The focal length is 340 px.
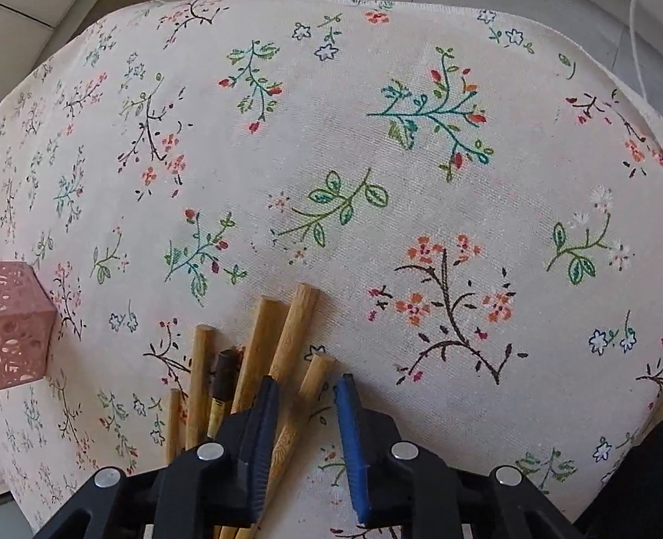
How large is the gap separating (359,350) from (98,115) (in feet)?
0.71

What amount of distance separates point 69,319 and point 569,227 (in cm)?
26.5

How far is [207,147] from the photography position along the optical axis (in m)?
0.14

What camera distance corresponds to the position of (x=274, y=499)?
12.5cm

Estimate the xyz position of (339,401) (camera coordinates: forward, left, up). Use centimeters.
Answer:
(10.6, -0.3, -4.3)

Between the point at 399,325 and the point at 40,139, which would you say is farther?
the point at 40,139

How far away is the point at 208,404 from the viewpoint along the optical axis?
13.2 cm

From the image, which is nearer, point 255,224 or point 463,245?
point 463,245

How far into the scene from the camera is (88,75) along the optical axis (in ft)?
0.60

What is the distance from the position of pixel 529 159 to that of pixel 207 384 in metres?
0.15

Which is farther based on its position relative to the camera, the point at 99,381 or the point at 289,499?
the point at 99,381

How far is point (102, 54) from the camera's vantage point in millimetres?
179

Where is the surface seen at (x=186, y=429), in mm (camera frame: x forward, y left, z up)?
(131, 65, -71)

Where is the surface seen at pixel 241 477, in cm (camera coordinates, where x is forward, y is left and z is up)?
(6.8, 2.1, -4.9)

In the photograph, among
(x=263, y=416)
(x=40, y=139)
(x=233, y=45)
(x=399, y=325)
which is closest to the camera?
(x=263, y=416)

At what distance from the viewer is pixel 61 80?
20.0cm

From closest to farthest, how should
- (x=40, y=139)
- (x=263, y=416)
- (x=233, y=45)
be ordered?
1. (x=263, y=416)
2. (x=233, y=45)
3. (x=40, y=139)

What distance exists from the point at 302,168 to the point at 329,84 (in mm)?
39

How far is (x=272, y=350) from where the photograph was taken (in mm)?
127

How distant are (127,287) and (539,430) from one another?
0.20m

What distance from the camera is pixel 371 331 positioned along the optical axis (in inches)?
4.65

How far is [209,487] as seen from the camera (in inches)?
2.50

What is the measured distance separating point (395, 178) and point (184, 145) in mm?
100
